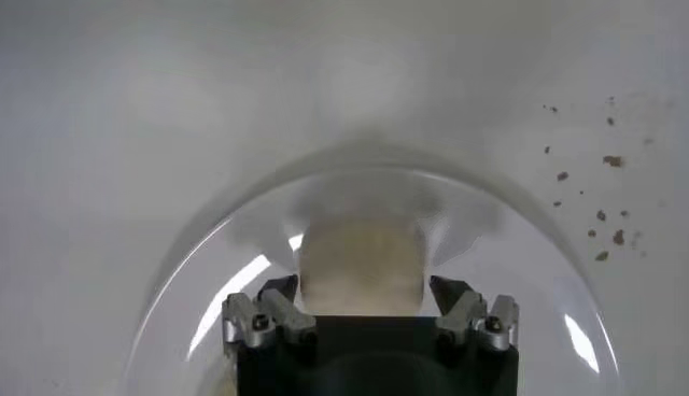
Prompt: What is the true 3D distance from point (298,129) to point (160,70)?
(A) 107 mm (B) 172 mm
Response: A

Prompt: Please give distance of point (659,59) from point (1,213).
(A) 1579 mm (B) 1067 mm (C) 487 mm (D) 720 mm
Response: C

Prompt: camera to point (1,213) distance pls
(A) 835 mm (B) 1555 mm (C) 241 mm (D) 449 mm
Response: C

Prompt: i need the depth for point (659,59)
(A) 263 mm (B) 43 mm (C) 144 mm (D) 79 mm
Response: A

